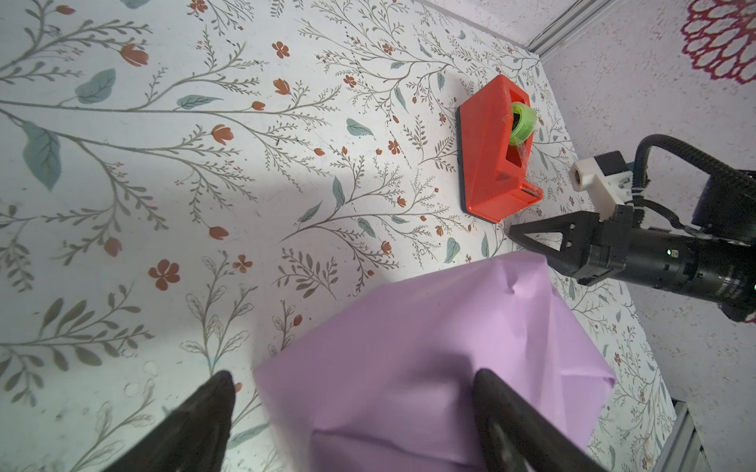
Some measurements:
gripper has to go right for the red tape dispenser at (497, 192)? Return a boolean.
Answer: True
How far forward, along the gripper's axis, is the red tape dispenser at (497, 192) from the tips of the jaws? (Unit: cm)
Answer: 21.5cm in the pointing direction.
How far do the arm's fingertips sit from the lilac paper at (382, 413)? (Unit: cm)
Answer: It measures 1.8cm.
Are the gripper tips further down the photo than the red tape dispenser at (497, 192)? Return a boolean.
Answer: True.
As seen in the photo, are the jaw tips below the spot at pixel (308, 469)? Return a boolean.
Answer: False.
